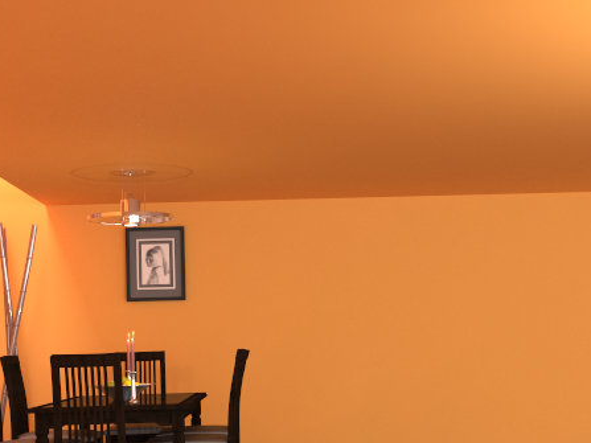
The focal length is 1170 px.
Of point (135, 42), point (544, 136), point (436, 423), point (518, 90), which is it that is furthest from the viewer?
point (436, 423)

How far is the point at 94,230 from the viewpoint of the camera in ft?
23.8

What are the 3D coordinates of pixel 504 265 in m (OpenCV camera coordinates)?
(1.30, 0.27, 7.27)

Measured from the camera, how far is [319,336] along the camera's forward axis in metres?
7.20

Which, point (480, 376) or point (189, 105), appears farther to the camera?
point (480, 376)

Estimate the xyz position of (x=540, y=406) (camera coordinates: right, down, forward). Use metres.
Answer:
(1.51, 1.14, 7.18)

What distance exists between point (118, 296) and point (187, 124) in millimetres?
2648

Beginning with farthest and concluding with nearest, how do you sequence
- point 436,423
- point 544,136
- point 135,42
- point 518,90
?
1. point 436,423
2. point 544,136
3. point 518,90
4. point 135,42

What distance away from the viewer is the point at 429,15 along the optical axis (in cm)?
328

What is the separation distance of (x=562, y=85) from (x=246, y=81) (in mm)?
1145

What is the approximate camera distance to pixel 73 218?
285 inches

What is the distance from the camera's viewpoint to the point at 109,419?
4664 mm

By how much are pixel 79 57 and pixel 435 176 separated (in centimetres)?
317

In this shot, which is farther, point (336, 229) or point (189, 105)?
point (336, 229)

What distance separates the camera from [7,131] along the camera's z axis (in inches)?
190

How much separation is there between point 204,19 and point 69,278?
4206 millimetres

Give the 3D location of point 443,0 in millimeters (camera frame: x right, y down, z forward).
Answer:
(395, -588, 3146)

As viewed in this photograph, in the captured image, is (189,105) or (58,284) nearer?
(189,105)

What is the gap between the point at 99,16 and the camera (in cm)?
321

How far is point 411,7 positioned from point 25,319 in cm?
459

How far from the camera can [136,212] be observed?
18.9 ft

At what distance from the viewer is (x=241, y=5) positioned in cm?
314

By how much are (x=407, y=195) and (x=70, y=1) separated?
4372mm
